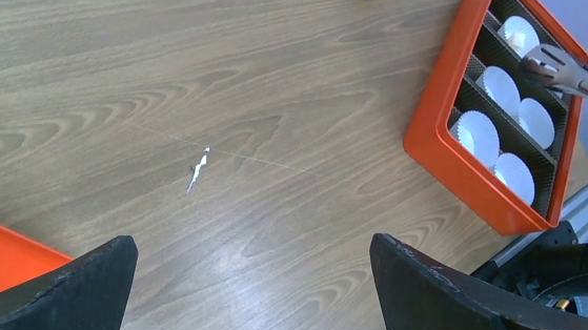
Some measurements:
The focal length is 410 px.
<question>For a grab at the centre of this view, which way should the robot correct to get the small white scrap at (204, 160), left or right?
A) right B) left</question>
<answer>B) left</answer>
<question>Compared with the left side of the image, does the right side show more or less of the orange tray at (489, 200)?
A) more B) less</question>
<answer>A) more</answer>
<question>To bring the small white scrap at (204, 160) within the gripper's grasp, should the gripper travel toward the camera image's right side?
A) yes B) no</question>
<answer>B) no</answer>
